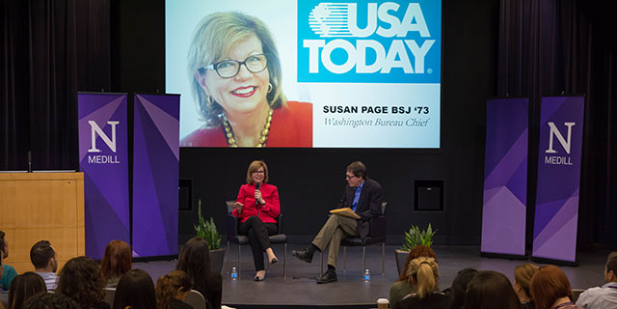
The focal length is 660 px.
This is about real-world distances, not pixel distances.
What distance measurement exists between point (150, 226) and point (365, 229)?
222cm

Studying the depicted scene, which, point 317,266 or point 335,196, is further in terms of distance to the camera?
point 335,196

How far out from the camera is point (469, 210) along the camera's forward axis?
319 inches

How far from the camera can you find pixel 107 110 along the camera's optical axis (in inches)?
258

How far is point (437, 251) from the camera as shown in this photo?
302 inches

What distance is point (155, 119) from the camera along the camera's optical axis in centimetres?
679

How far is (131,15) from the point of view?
794 cm

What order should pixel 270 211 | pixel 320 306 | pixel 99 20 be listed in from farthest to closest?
pixel 99 20
pixel 270 211
pixel 320 306

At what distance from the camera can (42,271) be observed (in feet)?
12.1

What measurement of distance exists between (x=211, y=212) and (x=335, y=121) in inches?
73.5

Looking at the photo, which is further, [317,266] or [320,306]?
[317,266]

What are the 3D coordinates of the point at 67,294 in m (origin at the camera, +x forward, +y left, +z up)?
(2.93, 1.07, -0.62)

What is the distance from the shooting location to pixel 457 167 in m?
8.09

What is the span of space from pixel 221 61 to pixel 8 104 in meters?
2.44

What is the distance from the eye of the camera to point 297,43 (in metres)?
7.89

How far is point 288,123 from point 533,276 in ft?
17.0

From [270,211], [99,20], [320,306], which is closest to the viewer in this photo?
[320,306]

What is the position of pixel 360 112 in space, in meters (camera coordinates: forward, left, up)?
(7.90, -0.62, 0.50)

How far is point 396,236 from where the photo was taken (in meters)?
8.09

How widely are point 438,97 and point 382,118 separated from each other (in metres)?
0.72

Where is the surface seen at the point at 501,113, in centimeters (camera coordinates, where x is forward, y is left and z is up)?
(725, -212, 45)

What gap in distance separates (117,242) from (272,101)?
445 cm
